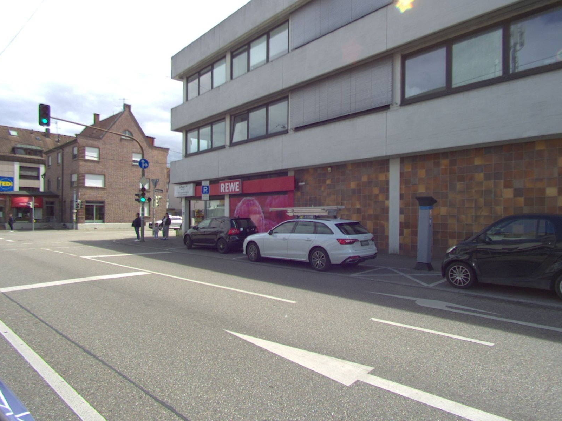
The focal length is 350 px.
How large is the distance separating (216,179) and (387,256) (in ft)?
39.2

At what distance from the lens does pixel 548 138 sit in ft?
31.3

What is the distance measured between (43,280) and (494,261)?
9614mm

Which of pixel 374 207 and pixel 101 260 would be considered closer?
pixel 101 260

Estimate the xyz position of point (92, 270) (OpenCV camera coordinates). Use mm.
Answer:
(-5104, 1581, 9357)

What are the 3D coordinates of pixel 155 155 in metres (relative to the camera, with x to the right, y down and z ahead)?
(-15.97, -6.84, 44.14)

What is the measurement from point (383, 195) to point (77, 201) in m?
34.9

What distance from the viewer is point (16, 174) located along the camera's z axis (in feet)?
168

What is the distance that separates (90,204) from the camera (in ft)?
126

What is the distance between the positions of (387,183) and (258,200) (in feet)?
24.5

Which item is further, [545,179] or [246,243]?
[246,243]

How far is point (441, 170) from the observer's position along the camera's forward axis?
11.5 m

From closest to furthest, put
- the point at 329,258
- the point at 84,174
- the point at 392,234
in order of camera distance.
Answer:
the point at 329,258 < the point at 392,234 < the point at 84,174

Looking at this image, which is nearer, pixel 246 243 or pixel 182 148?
pixel 246 243

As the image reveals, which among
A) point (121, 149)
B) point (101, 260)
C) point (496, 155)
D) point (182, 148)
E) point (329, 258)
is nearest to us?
point (329, 258)

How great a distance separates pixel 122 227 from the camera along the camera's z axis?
134 ft

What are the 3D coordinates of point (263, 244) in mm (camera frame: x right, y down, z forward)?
(-558, 1047, 11299)

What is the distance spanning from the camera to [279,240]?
10807 millimetres

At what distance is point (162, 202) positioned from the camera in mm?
44874

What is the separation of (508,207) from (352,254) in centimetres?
488

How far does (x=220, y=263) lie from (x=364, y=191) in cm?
615

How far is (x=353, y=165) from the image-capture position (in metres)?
14.0

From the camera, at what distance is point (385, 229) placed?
1295cm
